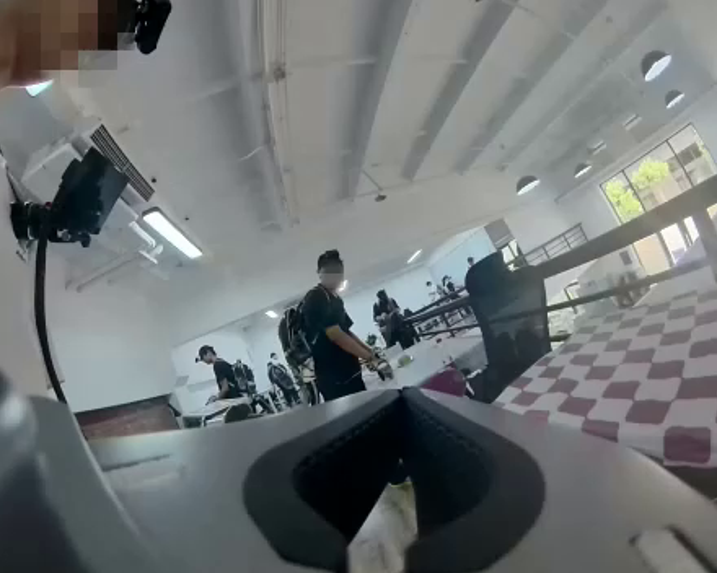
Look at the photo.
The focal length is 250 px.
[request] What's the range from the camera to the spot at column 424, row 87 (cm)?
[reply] Depth: 283.7 cm.
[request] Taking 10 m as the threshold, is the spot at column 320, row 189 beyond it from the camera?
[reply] No
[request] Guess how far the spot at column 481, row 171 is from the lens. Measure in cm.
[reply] It's roughly 506.7 cm from the lens.
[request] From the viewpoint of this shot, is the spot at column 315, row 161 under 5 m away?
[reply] Yes
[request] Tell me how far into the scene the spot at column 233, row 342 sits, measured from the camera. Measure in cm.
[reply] 491.0 cm.
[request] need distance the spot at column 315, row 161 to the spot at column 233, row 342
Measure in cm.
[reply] Close to 380.4 cm.
